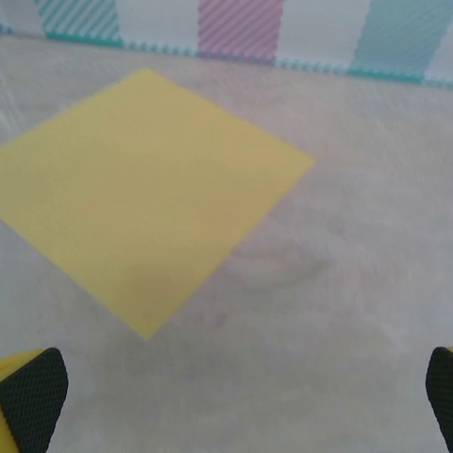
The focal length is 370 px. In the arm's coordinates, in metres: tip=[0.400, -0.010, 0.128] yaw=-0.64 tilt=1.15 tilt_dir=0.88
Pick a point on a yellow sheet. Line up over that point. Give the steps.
Yellow sheet: at (137, 188)
Spot straight below the gripper: (218, 447)
Error right in the image ~ -0.065 m
Error up in the image ~ 0.165 m
Image right, in the arm's axes = (cos(yaw), sin(yaw)) = (cos(-0.64), sin(-0.64)) = (0.802, -0.597)
Image up, in the arm's axes = (-sin(yaw), cos(yaw)) = (0.597, 0.802)
Move = error right * image right + error up * image up = -0.065 * (0.802, -0.597) + 0.165 * (0.597, 0.802) = (0.046, 0.171) m
Goal = tip + move = (0.400, -0.010) + (0.046, 0.171) = (0.446, 0.161) m
Length of the move = sqrt(0.046**2 + 0.171**2) = 0.177 m
Already lined up (within 0.02 m)? 0.177 >= 0.02, so no
